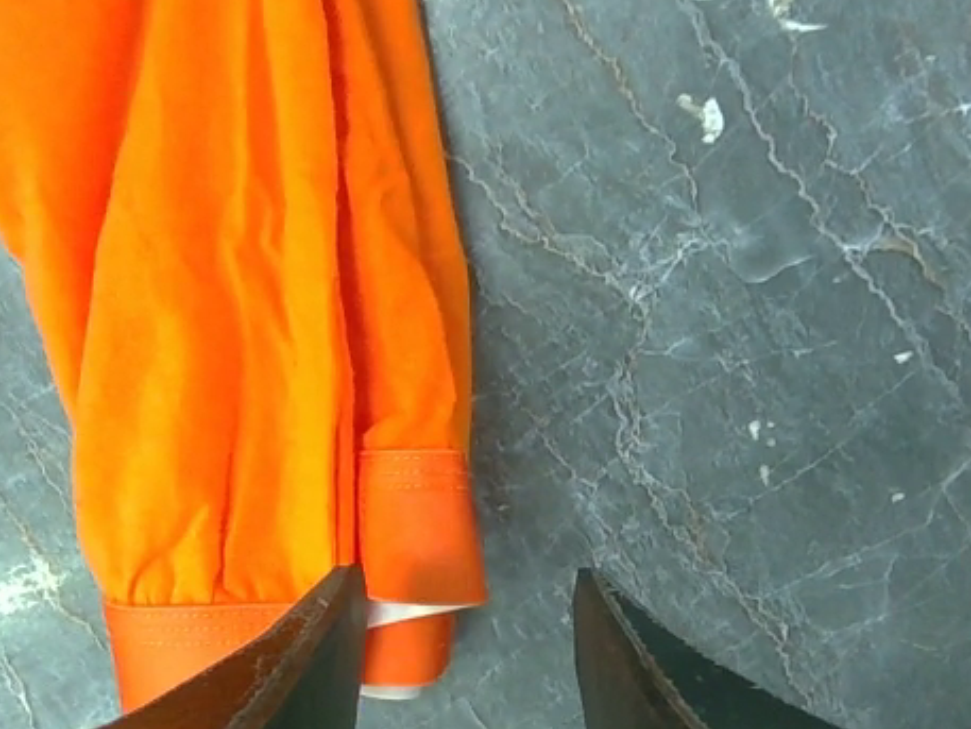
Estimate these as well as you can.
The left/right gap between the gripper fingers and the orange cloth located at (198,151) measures 5.0 centimeters left.
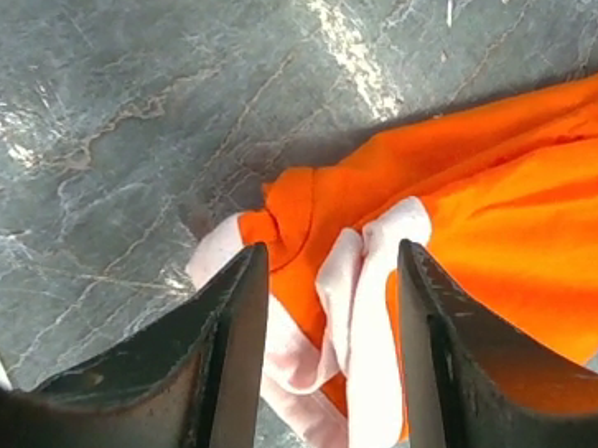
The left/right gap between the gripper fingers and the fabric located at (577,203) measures 7.6 centimeters right.
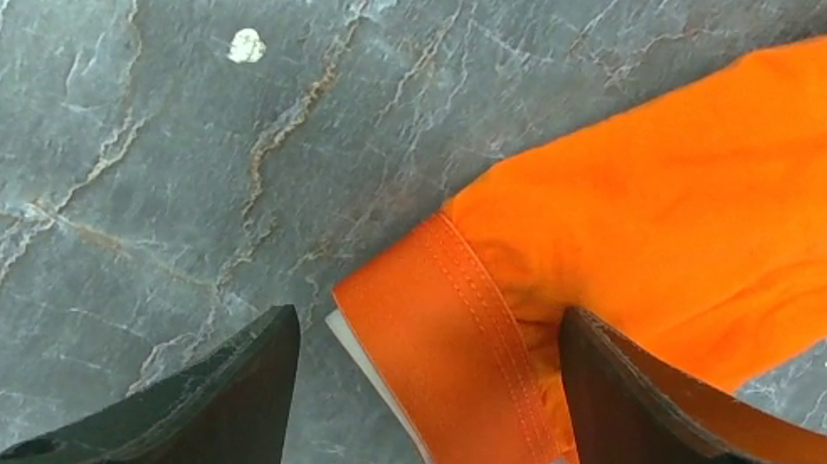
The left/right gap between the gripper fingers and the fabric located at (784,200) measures 8.0 centimeters right.
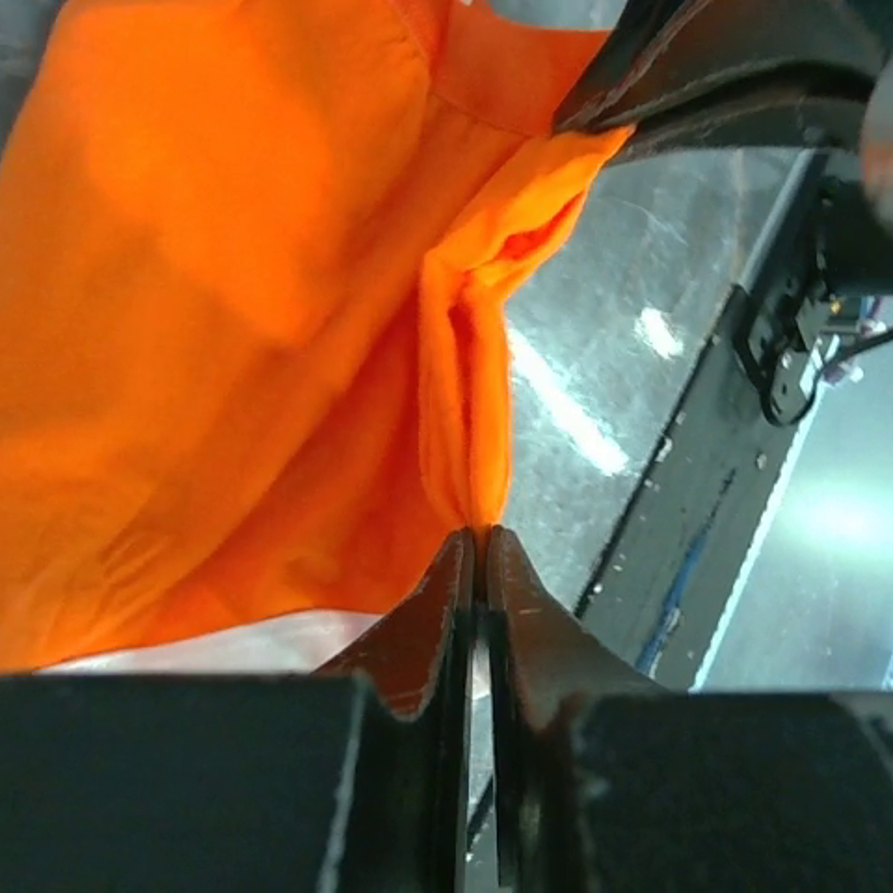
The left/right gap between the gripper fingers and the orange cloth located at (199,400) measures 6.7 centimeters left.
